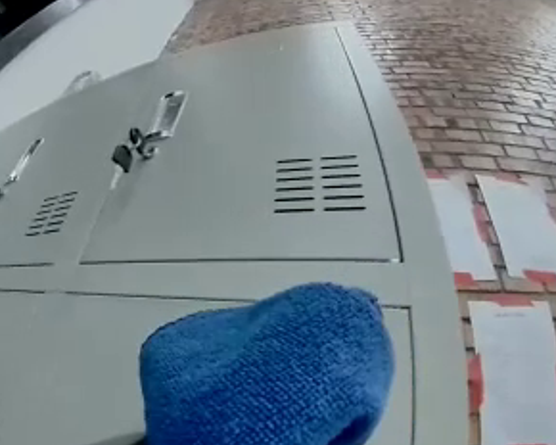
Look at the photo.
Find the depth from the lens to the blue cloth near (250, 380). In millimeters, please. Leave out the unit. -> 68
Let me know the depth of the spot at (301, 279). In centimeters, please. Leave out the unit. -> 18.2
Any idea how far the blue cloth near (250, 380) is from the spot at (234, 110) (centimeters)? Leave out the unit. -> 30.5
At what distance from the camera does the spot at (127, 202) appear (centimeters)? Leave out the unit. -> 25.6
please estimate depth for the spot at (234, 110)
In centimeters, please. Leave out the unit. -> 32.1
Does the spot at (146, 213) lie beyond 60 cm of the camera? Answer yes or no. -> No
